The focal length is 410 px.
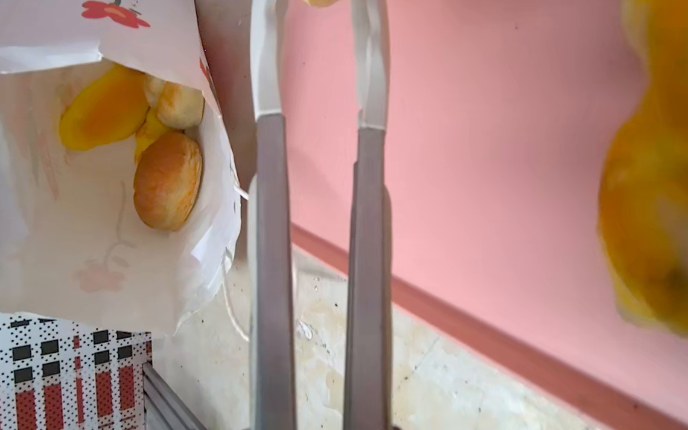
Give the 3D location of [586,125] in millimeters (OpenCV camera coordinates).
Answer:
(84, -29, 149)

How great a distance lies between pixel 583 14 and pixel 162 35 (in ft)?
0.79

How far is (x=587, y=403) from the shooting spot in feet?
0.48

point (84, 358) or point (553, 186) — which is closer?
point (553, 186)

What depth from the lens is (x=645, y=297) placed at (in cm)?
11.5

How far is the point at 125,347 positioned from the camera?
0.64 meters

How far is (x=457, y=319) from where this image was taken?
0.614 feet

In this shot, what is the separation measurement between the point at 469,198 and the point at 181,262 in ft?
0.88

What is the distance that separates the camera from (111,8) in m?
0.26

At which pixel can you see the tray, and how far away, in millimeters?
(480, 123), 180 millimeters

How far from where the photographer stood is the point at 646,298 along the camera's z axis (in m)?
0.12

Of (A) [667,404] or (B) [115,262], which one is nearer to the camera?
(A) [667,404]

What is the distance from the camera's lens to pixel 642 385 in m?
0.14

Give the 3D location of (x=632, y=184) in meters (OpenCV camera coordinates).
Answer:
(0.078, -0.007, 0.117)

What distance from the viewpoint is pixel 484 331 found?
17.9 cm

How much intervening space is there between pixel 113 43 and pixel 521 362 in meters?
0.26

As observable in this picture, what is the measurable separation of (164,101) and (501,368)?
13.57 inches

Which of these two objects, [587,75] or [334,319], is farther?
[334,319]
